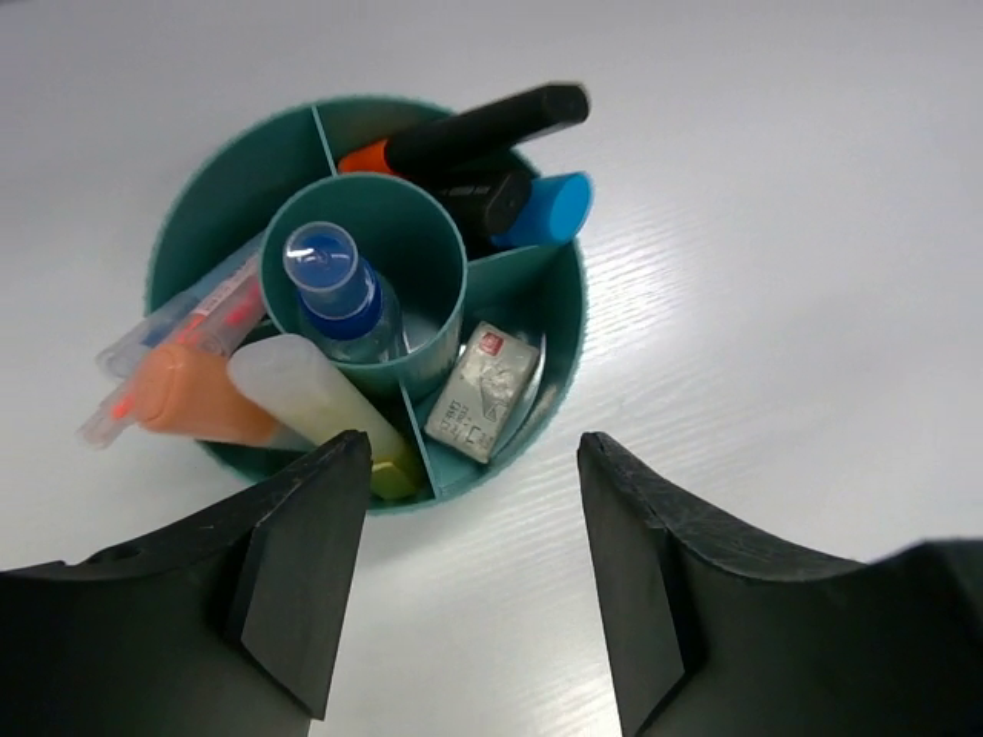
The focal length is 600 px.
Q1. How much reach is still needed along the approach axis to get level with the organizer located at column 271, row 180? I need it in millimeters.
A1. 119

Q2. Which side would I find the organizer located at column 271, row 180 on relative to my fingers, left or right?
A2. left

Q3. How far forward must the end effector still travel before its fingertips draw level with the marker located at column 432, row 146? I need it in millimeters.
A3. 102

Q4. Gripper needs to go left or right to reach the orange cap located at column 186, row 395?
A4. left

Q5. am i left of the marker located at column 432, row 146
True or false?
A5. False

